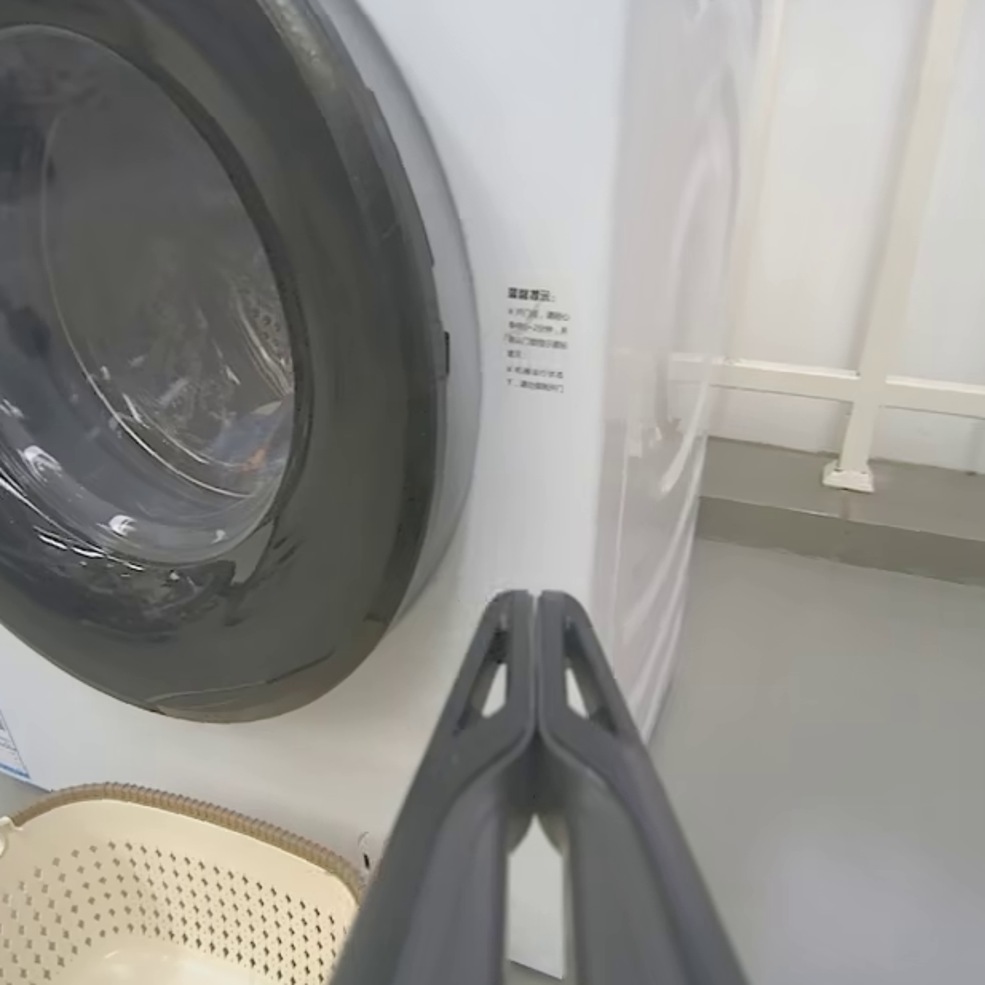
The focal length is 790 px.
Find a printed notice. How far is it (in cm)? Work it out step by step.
Location: (535, 316)
Endpoints: (537, 288), (537, 391)
Size in the image = 391 − 288 = 103 px
True size ≈ 4.6 cm
Distance from the camera = focal length × true size ÷ size in the image = 790 × 4.6 ÷ 103 = 35.3 cm
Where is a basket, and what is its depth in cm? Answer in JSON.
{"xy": [138, 931], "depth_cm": 56.8}
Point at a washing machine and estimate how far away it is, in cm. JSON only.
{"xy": [259, 181], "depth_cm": 33.6}
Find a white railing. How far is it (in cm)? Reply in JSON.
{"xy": [869, 388], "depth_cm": 104.2}
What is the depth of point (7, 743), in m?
0.673
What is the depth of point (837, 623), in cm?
100.1
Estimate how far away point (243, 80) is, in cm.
31.7
